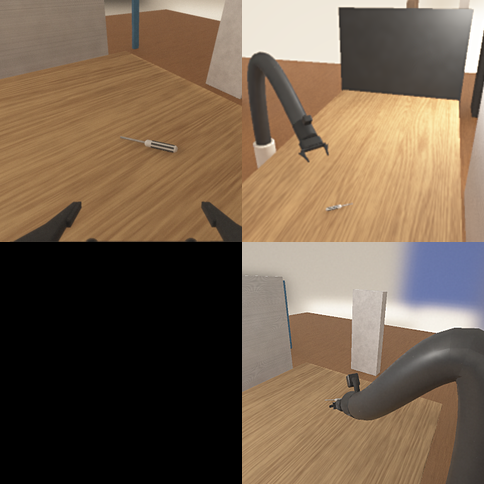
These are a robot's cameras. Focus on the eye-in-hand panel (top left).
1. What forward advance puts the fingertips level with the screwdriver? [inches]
Roughly 7 inches
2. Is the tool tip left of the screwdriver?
Yes
